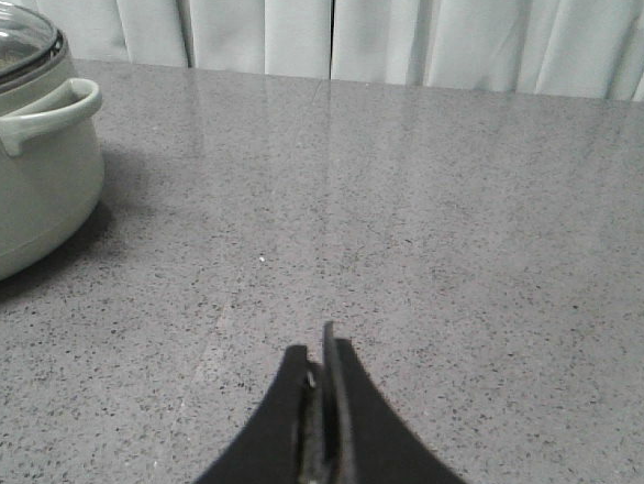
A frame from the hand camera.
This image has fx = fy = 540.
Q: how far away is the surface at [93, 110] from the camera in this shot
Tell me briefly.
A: The surface at [93, 110] lies at roughly 33.5 cm from the camera.
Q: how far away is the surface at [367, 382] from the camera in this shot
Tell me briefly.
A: The surface at [367, 382] lies at roughly 9.5 cm from the camera.
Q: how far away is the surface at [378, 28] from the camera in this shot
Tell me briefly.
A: The surface at [378, 28] lies at roughly 67.7 cm from the camera.
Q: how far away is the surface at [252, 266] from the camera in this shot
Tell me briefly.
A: The surface at [252, 266] lies at roughly 40.0 cm from the camera.
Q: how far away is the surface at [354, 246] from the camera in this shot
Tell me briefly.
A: The surface at [354, 246] lies at roughly 42.4 cm from the camera.
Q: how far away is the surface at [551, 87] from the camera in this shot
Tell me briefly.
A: The surface at [551, 87] lies at roughly 69.4 cm from the camera.
